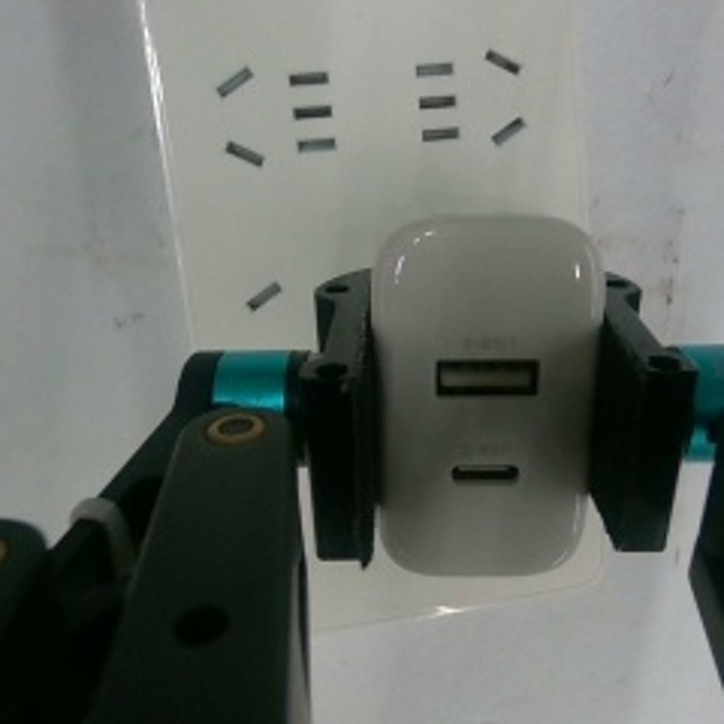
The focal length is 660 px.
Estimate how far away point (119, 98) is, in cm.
15.1
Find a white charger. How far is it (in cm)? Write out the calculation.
Position in the image: (487, 282)
Endpoints: (487, 218), (487, 574)
Span in the image = 574 - 218 = 356 px
Actual span ≈ 5.2 cm
Depth = focal length · actual span / span in the image = 660 · 5.2 / 356 = 9.6 cm
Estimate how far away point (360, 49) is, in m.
0.129
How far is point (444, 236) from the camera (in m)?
0.090
